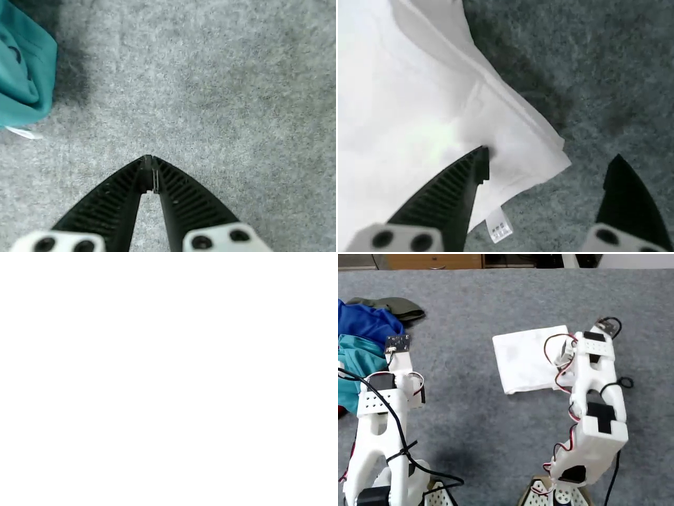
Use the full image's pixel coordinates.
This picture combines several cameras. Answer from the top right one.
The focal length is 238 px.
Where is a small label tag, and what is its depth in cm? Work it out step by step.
Position in the image: (497, 228)
Edges: (488, 230), (508, 218)
Size in the image = √((508 − 488)² + (230 − 218)²) = 23 px
True size ≈ 1.4 cm
Distance from the camera = focal length × true size / size in the image = 238 × 1.4 / 23 = 14.5 cm
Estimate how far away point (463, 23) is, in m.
0.11
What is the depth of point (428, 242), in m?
0.07
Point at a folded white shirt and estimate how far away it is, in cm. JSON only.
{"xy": [400, 105], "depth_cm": 12.9}
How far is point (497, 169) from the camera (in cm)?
13.6
